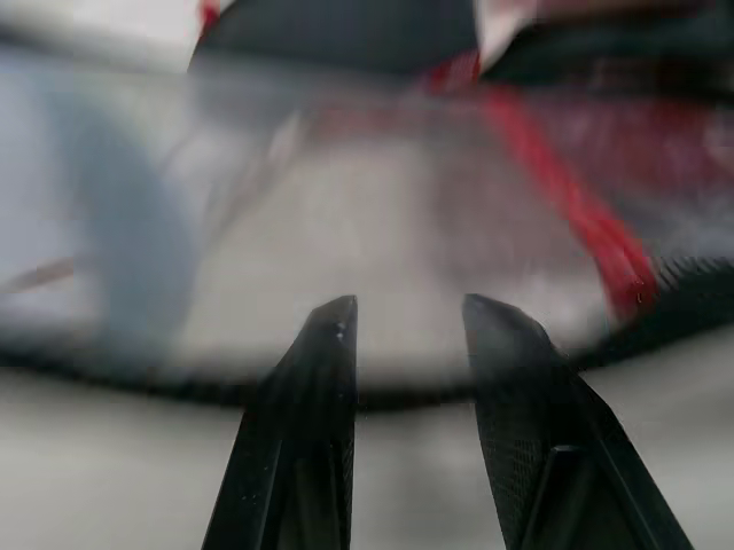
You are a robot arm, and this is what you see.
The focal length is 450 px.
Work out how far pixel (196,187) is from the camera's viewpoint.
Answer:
About 7.2 in
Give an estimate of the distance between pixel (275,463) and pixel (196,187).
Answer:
About 5.9 in
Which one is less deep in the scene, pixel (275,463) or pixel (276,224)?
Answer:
Pixel (275,463)
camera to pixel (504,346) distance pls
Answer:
About 3.0 in
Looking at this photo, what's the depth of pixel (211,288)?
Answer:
About 5.9 in
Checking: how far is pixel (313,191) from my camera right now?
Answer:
About 6.8 in
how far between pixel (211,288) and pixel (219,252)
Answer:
About 0.6 in
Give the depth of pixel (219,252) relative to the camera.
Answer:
About 6.3 in
